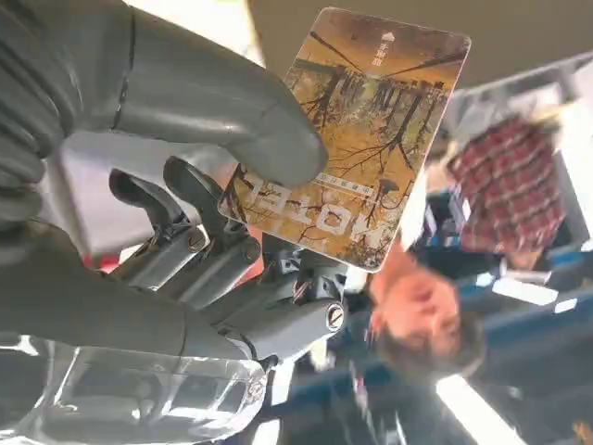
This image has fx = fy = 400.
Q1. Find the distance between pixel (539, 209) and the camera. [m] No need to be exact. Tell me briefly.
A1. About 2.0 metres.

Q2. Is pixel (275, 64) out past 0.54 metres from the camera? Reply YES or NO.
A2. NO

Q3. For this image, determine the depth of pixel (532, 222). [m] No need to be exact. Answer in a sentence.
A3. It's roughly 2.0 metres from the lens.

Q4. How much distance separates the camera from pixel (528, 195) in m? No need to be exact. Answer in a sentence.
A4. That's 2.0 metres.

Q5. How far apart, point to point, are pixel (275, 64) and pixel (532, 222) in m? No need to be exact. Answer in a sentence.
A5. I get 2.1 metres.

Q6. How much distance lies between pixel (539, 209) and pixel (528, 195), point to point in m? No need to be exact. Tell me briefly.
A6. 0.1 metres or so.

